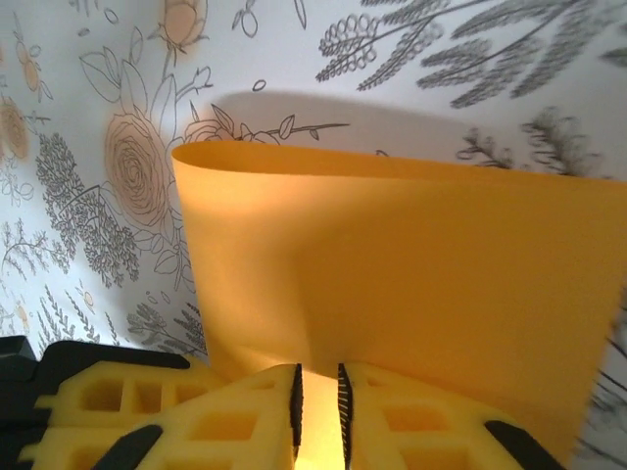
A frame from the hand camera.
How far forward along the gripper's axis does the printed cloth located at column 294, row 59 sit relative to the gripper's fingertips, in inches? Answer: 0.8 in forward.
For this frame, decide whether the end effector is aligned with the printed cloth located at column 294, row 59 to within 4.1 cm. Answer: no
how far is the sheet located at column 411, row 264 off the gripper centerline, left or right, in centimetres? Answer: Estimate: 1.8 cm right.
